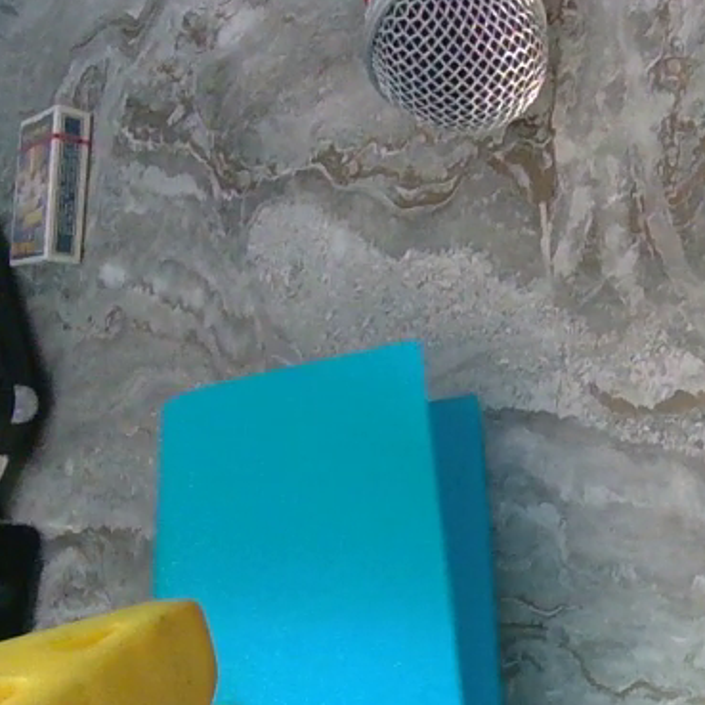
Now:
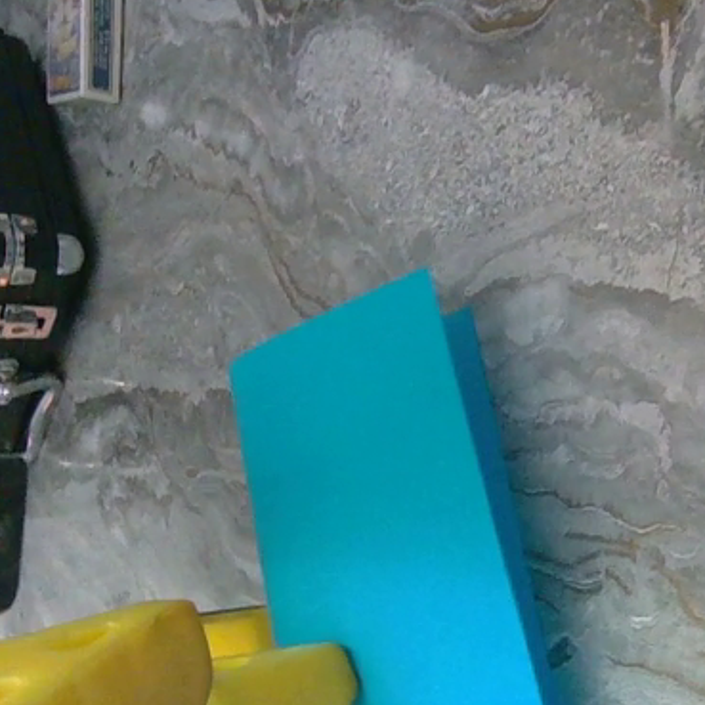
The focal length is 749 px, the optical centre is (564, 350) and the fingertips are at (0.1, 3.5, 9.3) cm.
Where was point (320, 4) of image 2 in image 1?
[268, 183]
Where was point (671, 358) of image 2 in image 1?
[562, 465]
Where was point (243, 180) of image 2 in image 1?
[198, 331]
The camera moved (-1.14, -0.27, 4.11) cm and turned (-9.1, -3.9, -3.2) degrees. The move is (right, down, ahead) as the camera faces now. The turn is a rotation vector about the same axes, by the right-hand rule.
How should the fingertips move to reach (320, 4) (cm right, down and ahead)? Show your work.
In image 1: (268, 183)
Lens distortion: small
Without the rotation = (268, 183) rotated by (9.1, 3.9, 3.2) degrees = (325, 43)
Shift in y = 43 - 4 = 39 px
Pixels from centre = 43 - 350 = -307 px
Depth = (focal length * move down - pixels from centre * move ahead) / shift = (749 * (-0.27) - (-307) * 4.11) / 39 = (-202.23 - (-1261.77)) / 39 = 1059.54 / 39 = 27.2 cm
Right of the camera ~ -9.0 cm
Down from the camera ~ -12.7 cm
From the fingertips = (right, down, depth) - fingertips = (-9.0, -12.7, 27.2) - (0.1, 3.5, 9.3) = (-9.1, -16.2, 17.9) cm
Between the fingers? no
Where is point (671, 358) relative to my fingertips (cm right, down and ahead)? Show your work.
In image 1: (562, 465)
Lens distortion: small
Without the rotation = (562, 465) rotated by (9.1, 3.9, 3.2) degrees = (610, 346)
Shift in x = 610 - 671 = -61 px
Pixels from centre = 610 - 564 = 46 px
Depth = (focal length * move right - pixels from centre * move ahead) / shift = (749 * (-1.14) - 46 * 4.11) / (-61) = (-853.86 - 189.06) / (-61) = -1042.92 / (-61) = 17.1 cm
Right of the camera = (x - centre x) * depth / focal length = (671 - 564) * 17.1 / 749 = 2.4 cm
Down from the camera = (y - centre y) * depth / focal length = (358 - 350) * 17.1 / 749 = 0.2 cm
From the fingertips = (right, down, depth) - fingertips = (2.4, 0.2, 17.1) - (0.1, 3.5, 9.3) = (2.3, -3.3, 7.8) cm
Between the fingers? no
